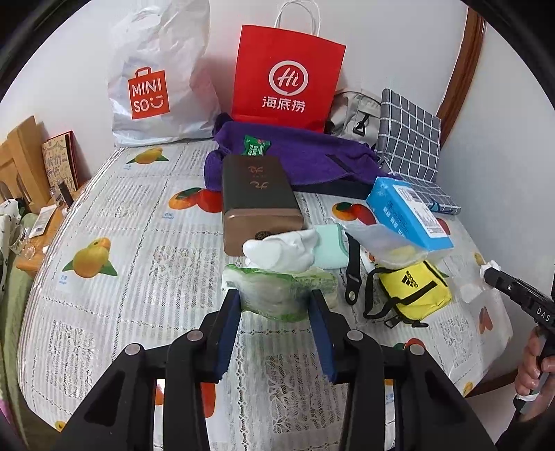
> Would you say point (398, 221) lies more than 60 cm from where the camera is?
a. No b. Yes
a
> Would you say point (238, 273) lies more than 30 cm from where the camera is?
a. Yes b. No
b
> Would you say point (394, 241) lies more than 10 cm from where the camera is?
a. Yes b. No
a
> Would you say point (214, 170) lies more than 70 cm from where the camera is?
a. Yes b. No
b
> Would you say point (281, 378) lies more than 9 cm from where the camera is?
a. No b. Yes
b
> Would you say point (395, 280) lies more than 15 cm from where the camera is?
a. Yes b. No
a
